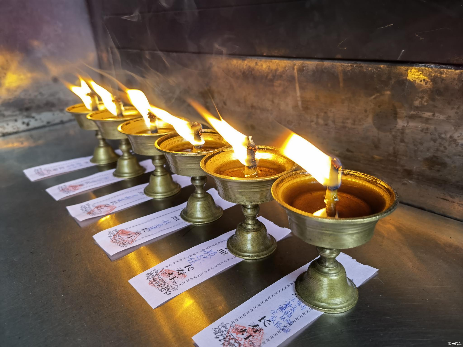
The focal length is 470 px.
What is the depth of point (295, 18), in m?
0.402
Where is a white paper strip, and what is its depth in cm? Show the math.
Position in the image: (191, 268)
Opposite edges: (138, 291), (288, 229)
Size in pixels = √((288 - 138)² + (291 - 229)²) = 162 px
Real size ≈ 11.1 cm
Distance from the camera = focal length · real size / size in pixels = 470 · 11.1 / 162 = 32.2 cm
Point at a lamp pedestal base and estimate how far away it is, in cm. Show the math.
Position in the image: (327, 284)
Opposite edges: (316, 247), (341, 312)
Size in pixels = √((341 - 316)² + (312 - 247)²) = 70 px
Real size ≈ 4.1 cm
Distance from the camera = focal length · real size / size in pixels = 470 · 4.1 / 70 = 27.5 cm
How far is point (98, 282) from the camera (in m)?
0.316
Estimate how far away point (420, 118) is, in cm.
35.1
